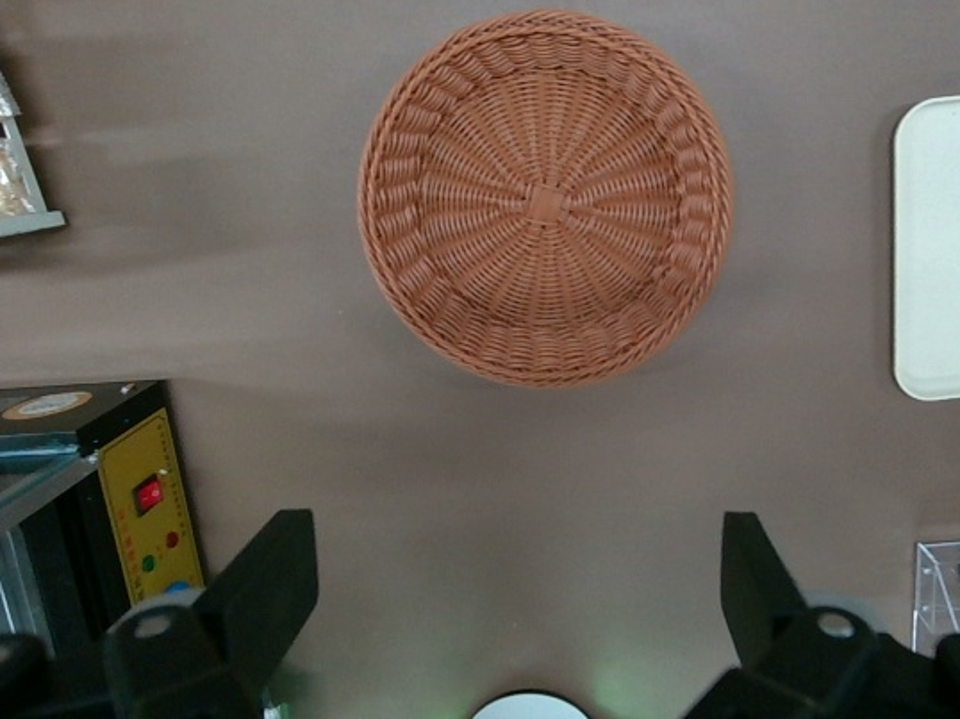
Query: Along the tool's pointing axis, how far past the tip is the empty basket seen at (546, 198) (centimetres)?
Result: 43.2 cm
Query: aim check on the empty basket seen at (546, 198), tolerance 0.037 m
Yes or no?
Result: no
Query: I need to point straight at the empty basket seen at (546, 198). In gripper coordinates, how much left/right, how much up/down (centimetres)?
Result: 1.0 cm left, 6.6 cm up
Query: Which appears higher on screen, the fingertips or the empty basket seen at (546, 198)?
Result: the empty basket seen at (546, 198)
